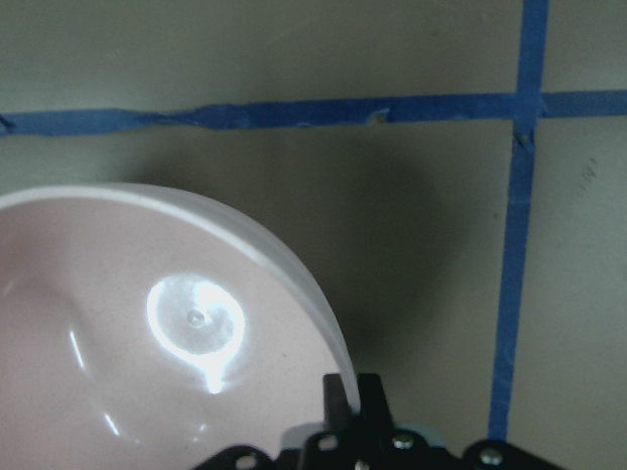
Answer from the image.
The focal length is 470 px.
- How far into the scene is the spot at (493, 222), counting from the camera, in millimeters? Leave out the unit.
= 197
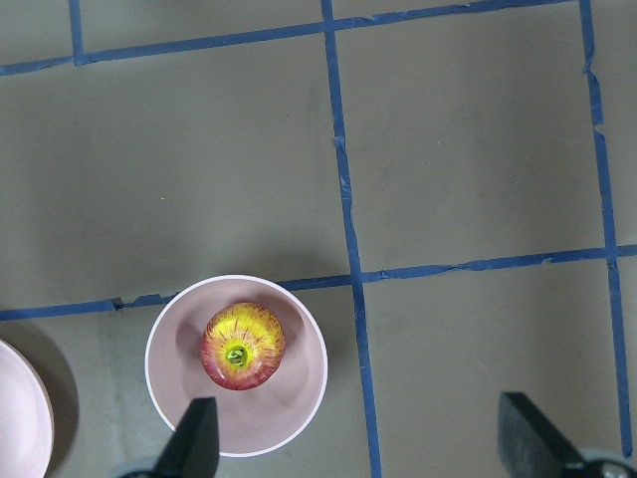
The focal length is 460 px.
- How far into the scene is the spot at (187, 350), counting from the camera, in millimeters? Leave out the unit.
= 419
